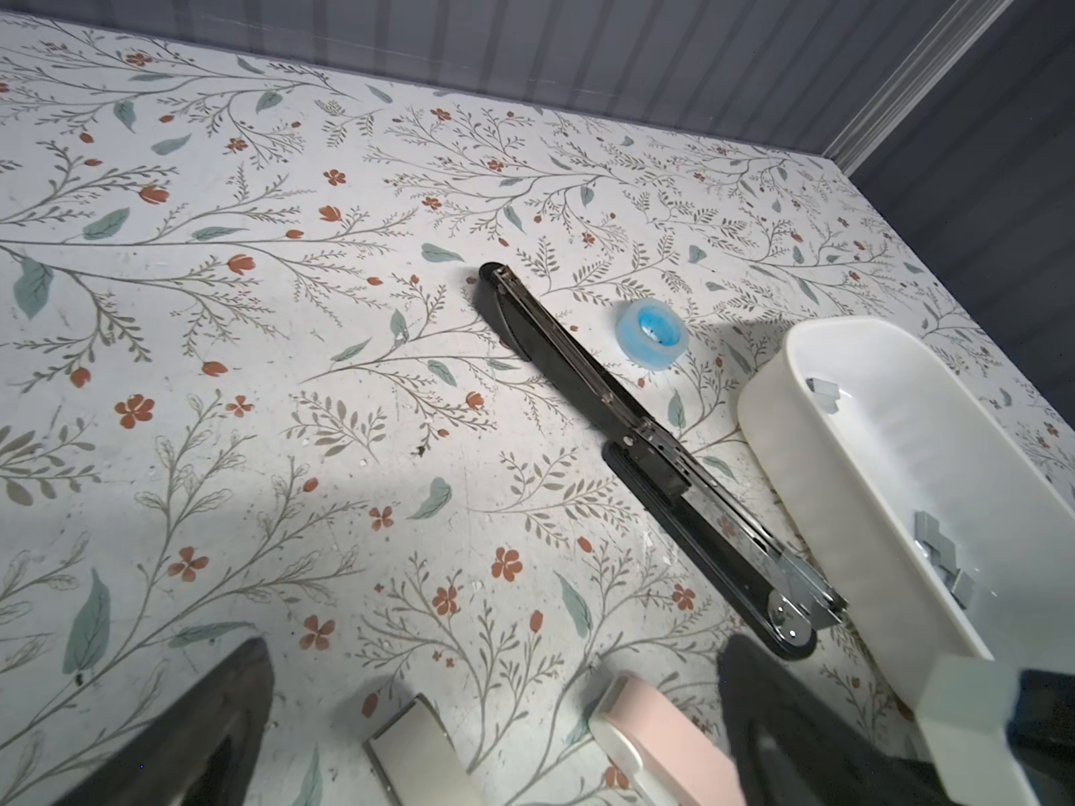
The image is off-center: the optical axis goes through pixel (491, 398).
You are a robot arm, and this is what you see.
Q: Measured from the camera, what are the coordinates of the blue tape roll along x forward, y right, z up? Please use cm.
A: (35.6, 12.1, 5.2)
